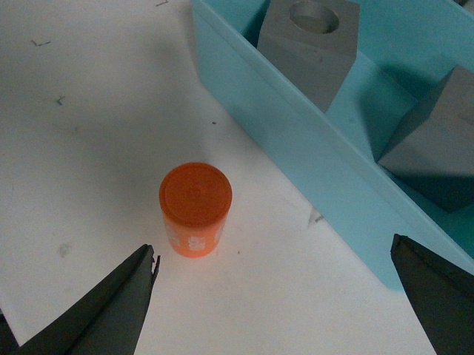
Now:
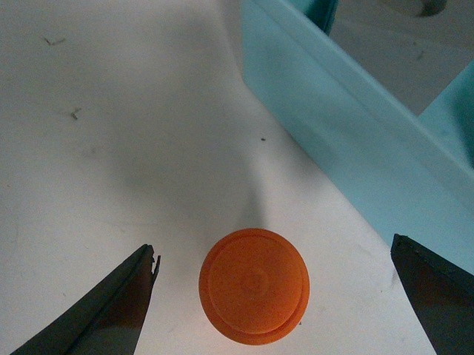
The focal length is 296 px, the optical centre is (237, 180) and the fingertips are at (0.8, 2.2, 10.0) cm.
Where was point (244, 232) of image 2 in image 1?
[191, 164]
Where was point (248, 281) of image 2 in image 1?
[191, 192]
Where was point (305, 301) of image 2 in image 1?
[228, 205]
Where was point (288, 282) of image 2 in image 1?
[218, 194]
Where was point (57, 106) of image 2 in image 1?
[44, 94]
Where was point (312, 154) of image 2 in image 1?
[251, 134]
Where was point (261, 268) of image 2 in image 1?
[201, 185]
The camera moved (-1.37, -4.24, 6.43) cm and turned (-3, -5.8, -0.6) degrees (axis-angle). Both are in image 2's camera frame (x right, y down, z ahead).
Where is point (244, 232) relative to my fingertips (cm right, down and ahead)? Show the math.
Match in image 1: (191, 164)
Lens distortion: small
Corrected for the turn = (191, 164) rotated by (3, 5.8, 0.6) degrees = (221, 148)
Shift in y = 148 - 232 = -84 px
Pixels from centre = 148 - 180 = -32 px
Depth = (focal length * move down - pixels from centre * move ahead) / shift = (296 * (-4.24) - (-32) * 6.43) / (-84) = (-1255.04 - (-205.76)) / (-84) = -1049.28 / (-84) = 12.5 cm
Right of the camera = (x - centre x) * depth / focal length = (244 - 237) * 12.5 / 296 = 0.3 cm
Down from the camera = (y - centre y) * depth / focal length = (232 - 180) * 12.5 / 296 = 2.2 cm
Offset = (right, down, depth) - fingertips = (0.3, 2.2, 12.5) - (0.8, 2.2, 10.0) = (-0.5, 0.0, 2.5) cm
Between the fingers? no
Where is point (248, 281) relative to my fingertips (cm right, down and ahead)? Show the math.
Match in image 1: (191, 192)
Lens distortion: small
Corrected for the turn = (191, 192) rotated by (3, 5.8, 0.6) degrees = (221, 176)
Shift in y = 176 - 281 = -105 px
Pixels from centre = 176 - 180 = -4 px
Depth = (focal length * move down - pixels from centre * move ahead) / shift = (296 * (-4.24) - (-4) * 6.43) / (-105) = (-1255.04 - (-25.72)) / (-105) = -1229.32 / (-105) = 11.7 cm
Right of the camera = (x - centre x) * depth / focal length = (248 - 237) * 11.7 / 296 = 0.4 cm
Down from the camera = (y - centre y) * depth / focal length = (281 - 180) * 11.7 / 296 = 4.0 cm
Offset = (right, down, depth) - fingertips = (0.4, 4.0, 11.7) - (0.8, 2.2, 10.0) = (-0.4, 1.8, 1.7) cm
Between the fingers? no
